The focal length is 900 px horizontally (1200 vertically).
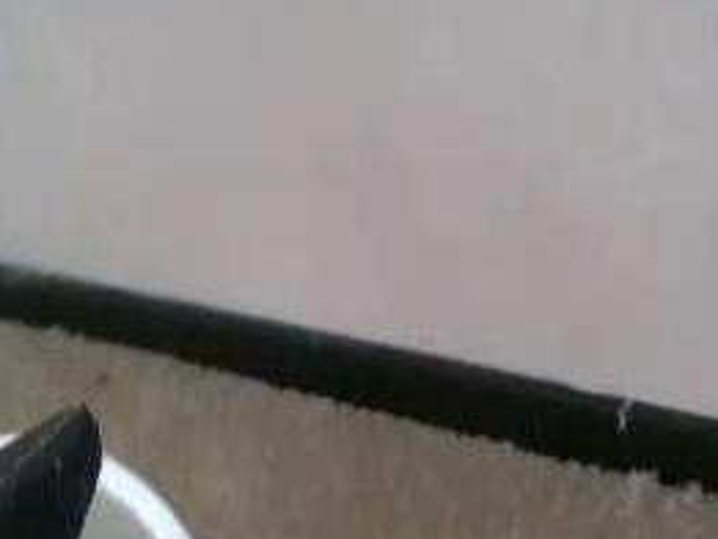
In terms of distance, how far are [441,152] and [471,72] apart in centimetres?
5.1

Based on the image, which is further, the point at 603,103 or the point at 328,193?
the point at 328,193

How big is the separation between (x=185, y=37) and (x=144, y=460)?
10.81 inches

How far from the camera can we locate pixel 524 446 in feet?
2.167

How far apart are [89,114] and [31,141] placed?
0.247 ft

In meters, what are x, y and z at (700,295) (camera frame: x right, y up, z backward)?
(0.205, -0.012, -0.535)

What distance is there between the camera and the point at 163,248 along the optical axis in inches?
28.46

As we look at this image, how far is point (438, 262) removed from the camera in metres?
0.609

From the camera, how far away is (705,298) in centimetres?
53.3

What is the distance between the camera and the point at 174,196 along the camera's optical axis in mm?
683

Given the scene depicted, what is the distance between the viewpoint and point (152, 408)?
76.3 cm

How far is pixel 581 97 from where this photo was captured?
1.630 feet

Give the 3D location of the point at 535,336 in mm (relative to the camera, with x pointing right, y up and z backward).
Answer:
(120, -35, -610)

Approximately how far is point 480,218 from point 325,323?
164mm

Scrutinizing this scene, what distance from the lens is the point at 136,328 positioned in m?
0.789

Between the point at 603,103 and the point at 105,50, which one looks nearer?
the point at 603,103

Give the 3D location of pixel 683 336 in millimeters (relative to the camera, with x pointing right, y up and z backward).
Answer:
(203, -32, -557)

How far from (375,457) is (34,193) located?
0.325 m

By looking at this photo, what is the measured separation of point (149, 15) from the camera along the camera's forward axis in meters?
0.596

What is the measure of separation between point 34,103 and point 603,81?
42.5cm
